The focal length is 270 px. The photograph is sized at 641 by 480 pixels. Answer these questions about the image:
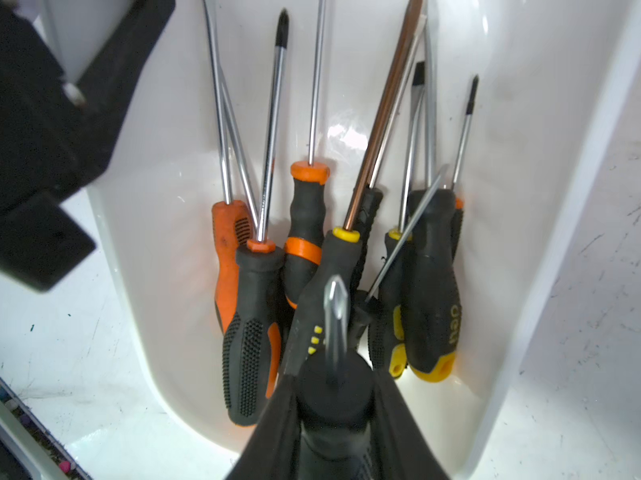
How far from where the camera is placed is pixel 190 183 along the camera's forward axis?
0.142 m

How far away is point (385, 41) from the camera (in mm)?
122

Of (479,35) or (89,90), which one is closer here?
(89,90)

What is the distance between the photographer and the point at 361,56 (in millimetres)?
126

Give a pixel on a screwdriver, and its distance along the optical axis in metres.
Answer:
(332,395), 0.073 metres

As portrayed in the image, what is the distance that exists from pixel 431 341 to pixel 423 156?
8.3 centimetres

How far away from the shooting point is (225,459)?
0.202 m

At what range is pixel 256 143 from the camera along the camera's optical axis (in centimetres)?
14.8

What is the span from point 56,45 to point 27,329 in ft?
1.010

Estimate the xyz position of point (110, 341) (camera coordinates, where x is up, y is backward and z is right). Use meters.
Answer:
(-0.082, -0.243, -0.182)

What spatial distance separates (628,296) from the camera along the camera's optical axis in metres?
0.155

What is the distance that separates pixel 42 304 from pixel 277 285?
0.273m

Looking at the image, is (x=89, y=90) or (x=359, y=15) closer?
(x=89, y=90)

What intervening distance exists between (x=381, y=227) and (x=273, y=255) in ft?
0.192

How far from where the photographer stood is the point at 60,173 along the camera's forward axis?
68 millimetres

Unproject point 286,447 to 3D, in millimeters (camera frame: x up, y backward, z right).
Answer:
(-42, -60, -7)

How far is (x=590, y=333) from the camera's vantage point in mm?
157

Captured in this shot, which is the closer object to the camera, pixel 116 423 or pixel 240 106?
pixel 240 106
